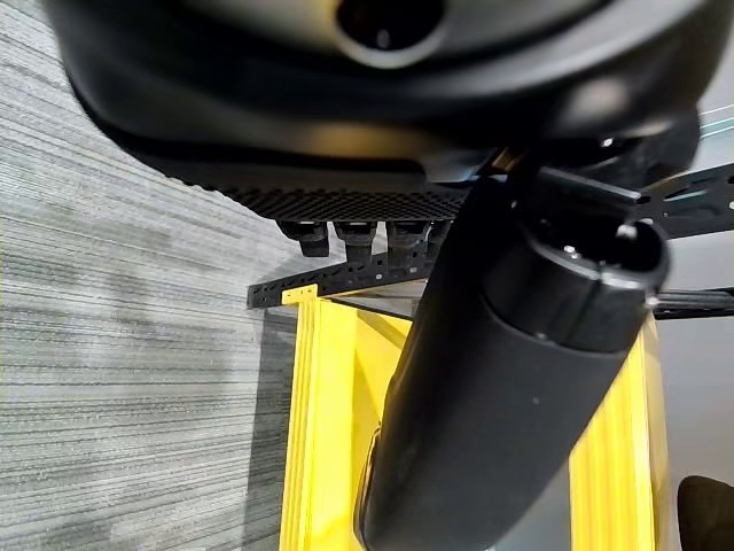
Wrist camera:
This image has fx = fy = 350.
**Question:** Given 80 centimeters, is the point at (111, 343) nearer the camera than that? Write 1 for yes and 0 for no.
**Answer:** 1

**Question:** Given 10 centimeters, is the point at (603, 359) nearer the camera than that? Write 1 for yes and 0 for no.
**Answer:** 1

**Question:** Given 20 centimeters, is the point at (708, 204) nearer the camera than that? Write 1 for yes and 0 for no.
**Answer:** 0

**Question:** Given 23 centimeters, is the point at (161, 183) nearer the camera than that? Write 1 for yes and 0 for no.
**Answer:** 0

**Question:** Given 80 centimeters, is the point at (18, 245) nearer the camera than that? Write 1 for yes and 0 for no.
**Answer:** 1

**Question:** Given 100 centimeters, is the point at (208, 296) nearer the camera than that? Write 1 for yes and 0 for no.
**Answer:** 1

